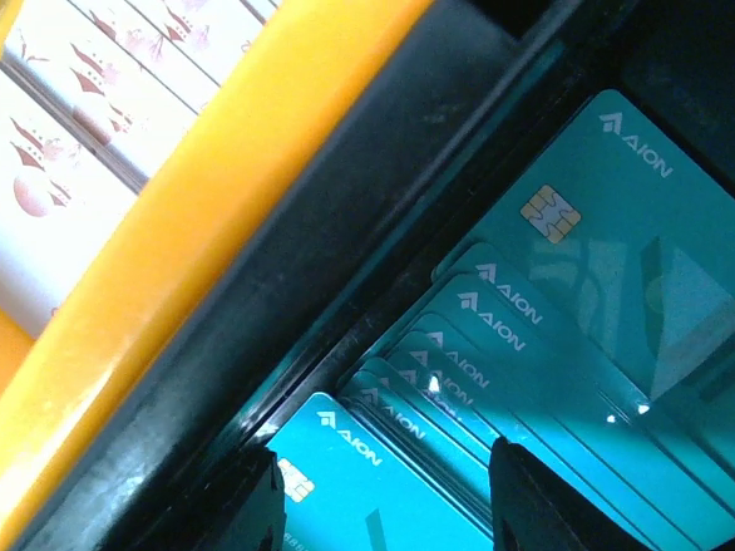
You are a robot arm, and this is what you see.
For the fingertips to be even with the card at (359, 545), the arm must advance 1.2 cm.
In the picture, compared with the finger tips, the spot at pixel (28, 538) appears lower.
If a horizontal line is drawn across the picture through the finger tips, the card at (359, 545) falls below it.
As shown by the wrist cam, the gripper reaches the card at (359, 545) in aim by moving down.
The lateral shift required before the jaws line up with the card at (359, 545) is 0.7 cm left.
